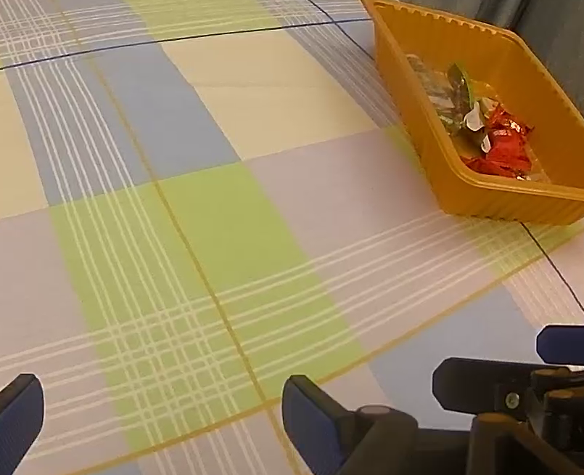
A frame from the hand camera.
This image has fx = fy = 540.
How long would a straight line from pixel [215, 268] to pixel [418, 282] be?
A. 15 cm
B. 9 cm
A
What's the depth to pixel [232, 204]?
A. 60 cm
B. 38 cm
B
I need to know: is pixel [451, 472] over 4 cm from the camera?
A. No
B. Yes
B
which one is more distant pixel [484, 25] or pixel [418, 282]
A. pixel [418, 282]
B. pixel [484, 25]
B
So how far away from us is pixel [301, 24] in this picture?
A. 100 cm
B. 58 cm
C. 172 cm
B
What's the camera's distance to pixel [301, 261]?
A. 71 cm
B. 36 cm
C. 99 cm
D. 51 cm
B
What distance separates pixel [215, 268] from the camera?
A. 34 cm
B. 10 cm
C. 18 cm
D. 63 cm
A
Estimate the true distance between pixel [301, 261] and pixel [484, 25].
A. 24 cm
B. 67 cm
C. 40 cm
C
